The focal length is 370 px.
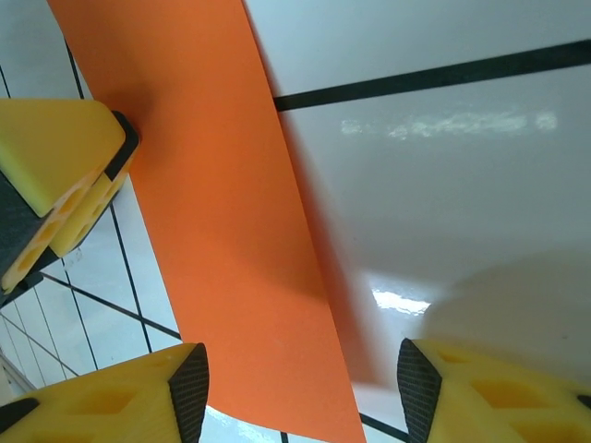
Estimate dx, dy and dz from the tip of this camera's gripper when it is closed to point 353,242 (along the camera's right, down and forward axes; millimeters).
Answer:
(14, -30, 8)

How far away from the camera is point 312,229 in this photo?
0.355 feet

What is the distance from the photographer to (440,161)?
0.080 m

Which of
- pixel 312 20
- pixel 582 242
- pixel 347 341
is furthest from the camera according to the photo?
pixel 347 341

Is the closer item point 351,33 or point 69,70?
point 351,33

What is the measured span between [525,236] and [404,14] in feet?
0.172

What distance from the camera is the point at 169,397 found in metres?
0.069

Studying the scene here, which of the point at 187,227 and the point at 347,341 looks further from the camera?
the point at 187,227

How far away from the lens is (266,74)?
102 mm

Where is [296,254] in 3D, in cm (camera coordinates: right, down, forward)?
(0.1, 0.9, 11.4)

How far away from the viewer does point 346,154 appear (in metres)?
0.094

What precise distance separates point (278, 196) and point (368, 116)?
0.124ft

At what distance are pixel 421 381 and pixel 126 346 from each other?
207 millimetres

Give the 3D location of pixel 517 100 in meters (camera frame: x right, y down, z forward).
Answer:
(0.042, -0.024, 0.068)

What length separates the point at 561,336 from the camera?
0.248ft

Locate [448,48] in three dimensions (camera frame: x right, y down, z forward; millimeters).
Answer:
(31, -36, 73)

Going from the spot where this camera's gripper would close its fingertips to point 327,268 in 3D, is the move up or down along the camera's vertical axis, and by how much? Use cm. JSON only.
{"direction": "up", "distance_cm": 2.2}

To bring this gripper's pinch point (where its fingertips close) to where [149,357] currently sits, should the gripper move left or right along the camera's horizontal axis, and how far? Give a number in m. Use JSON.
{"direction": "left", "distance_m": 0.035}

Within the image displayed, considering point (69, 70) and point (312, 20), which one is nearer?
point (312, 20)

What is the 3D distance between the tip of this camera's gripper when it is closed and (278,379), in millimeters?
53

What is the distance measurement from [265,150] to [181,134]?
0.134ft

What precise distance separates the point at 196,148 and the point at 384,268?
3.06 inches

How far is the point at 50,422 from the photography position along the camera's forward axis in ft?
0.191

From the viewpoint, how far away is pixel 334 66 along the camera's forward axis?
0.089 meters

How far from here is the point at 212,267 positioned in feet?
0.472

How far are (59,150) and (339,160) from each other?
0.260 feet

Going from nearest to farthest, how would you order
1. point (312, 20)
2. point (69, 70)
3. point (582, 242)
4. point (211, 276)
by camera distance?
point (582, 242) < point (312, 20) < point (211, 276) < point (69, 70)
